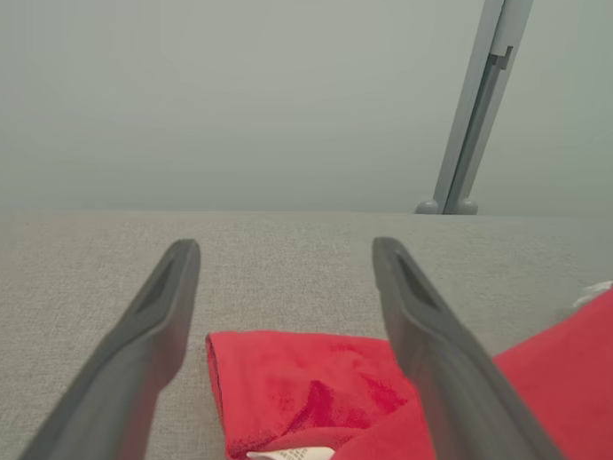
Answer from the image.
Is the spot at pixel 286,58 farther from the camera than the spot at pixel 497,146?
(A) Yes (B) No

B

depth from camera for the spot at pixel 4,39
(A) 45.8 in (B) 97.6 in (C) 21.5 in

C

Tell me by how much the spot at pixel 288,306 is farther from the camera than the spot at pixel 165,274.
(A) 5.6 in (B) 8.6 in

B

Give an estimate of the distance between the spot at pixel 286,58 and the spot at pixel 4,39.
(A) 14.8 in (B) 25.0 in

A

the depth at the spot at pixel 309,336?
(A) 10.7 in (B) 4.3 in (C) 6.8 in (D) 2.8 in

A

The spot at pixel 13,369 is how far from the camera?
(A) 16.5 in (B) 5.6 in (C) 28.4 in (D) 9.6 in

D

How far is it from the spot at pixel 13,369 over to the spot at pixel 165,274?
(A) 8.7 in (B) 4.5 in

A

